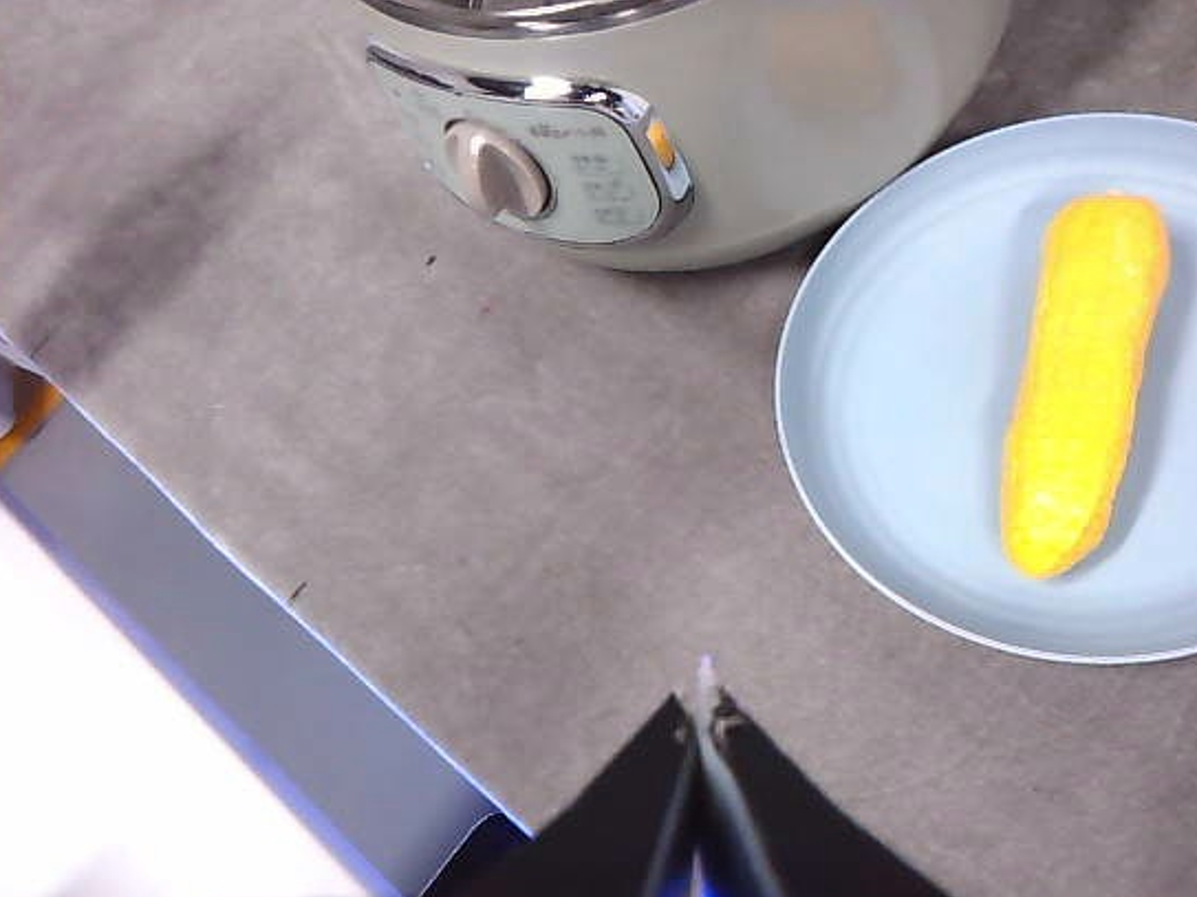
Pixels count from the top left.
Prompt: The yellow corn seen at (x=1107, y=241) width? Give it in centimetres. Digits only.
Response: 3.4

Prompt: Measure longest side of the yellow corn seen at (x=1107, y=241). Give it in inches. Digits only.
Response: 5.0

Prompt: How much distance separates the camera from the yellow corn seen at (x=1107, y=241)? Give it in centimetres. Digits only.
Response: 32.0

